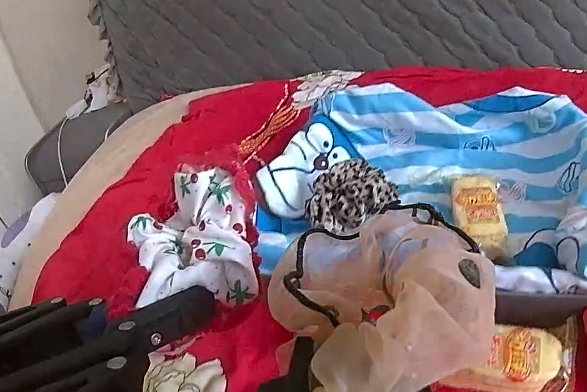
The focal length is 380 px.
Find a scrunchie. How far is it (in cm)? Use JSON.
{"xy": [354, 191], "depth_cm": 30.0}
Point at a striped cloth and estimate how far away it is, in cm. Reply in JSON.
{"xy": [531, 140], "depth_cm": 35.0}
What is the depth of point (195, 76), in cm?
67.8
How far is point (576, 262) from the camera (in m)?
0.201
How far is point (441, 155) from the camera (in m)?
0.370
